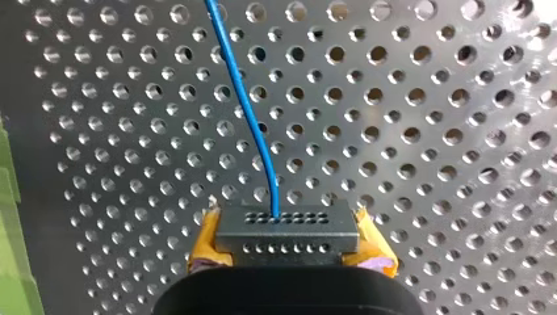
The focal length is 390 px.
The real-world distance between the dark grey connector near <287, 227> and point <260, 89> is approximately 115 mm.
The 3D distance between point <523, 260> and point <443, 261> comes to 42 mm.
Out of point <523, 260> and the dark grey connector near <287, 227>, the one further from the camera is point <523, 260>.
